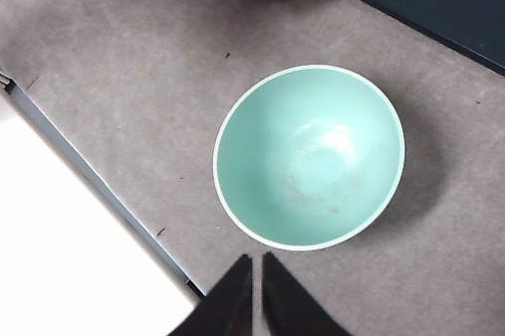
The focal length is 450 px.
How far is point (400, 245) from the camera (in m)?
0.294
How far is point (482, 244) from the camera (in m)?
0.278
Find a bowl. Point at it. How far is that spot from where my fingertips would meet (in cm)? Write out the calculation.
Where the fingertips would meet: pixel (258, 268), depth ≈ 12.3 cm
Bowl: pixel (309, 157), depth ≈ 33.2 cm
Forward = object depth − fingertip depth = 33.2 − 12.3 = 20.9 cm
Right of the fingertips ≈ 3.9 cm
Down from the fingertips ≈ -3.2 cm
Straight-line distance = √(forward² + right² + down²) = √(20.9² + 3.9² + (-3.2)²) = 21.5 cm
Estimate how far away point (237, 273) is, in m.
0.108
